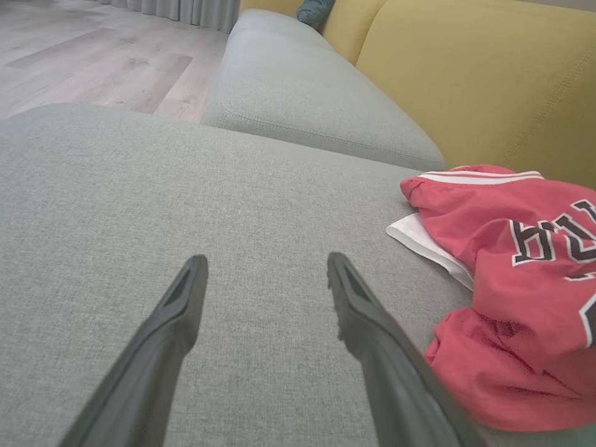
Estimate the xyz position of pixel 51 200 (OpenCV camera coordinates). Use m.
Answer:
(-0.197, -0.019, 0.220)

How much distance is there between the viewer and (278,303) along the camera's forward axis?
0.686 feet

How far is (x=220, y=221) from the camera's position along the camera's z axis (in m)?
0.25

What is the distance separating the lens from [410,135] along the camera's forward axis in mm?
740

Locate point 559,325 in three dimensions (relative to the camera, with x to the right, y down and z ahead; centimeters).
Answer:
(15.3, 6.0, 18.5)

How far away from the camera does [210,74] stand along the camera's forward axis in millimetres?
1895

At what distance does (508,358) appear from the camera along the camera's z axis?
20.6 centimetres

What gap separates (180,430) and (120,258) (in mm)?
118

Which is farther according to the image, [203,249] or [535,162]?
[535,162]

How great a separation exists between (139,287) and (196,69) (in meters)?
2.07

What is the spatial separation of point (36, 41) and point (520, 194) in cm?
235.9

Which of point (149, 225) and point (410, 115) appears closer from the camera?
point (149, 225)

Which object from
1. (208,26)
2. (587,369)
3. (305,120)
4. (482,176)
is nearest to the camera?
(587,369)

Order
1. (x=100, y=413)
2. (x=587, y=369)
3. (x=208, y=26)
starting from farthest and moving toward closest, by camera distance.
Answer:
1. (x=208, y=26)
2. (x=587, y=369)
3. (x=100, y=413)

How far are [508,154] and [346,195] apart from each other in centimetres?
51.0

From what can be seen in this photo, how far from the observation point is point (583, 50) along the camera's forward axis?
0.57 metres

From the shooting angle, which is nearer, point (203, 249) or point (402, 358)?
point (402, 358)

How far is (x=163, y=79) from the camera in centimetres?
160.7

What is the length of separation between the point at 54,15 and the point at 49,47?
3.086 feet

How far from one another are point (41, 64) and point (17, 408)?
1.85m

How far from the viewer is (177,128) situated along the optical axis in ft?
1.27

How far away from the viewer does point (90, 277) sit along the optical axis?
18.1 cm

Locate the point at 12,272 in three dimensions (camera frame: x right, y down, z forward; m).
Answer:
(-0.180, 0.030, 0.168)
